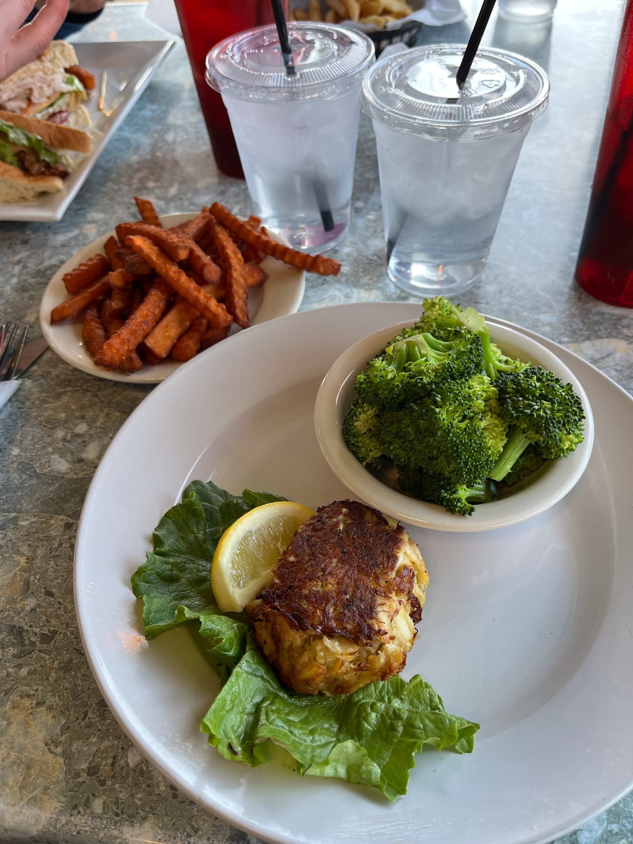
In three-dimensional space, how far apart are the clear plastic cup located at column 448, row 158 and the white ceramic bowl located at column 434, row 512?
approx 18.9 centimetres
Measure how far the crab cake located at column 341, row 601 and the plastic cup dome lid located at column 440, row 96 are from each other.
25.6 centimetres or so.
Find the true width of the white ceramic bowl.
roughly 11.9 centimetres
